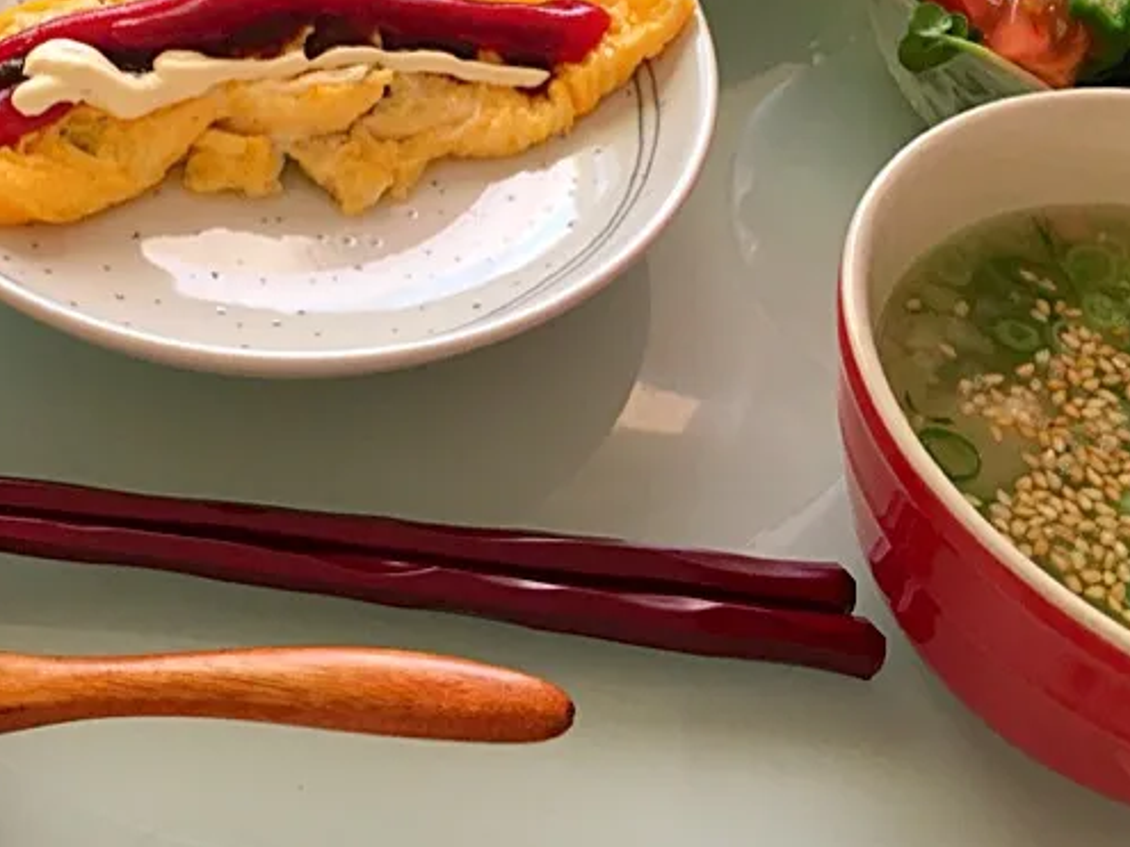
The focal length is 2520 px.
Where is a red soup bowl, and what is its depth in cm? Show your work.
Position in the image: (996, 583)
Edges: (1064, 97), (1126, 802)
Span in the image = sqrt((1126 - 1064)^2 + (802 - 97)^2) = 708 px
Physical span ≈ 10.3 cm
Depth = focal length * physical span / span in the image = 2520 * 10.3 / 708 = 36.7 cm
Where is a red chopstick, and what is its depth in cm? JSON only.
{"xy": [206, 549], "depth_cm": 38.8}
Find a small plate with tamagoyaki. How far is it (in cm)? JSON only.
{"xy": [281, 103], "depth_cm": 45.4}
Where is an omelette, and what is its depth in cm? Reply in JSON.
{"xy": [261, 78], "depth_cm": 45.5}
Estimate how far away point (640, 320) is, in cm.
44.7
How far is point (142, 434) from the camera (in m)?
0.417
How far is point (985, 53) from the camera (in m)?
0.447
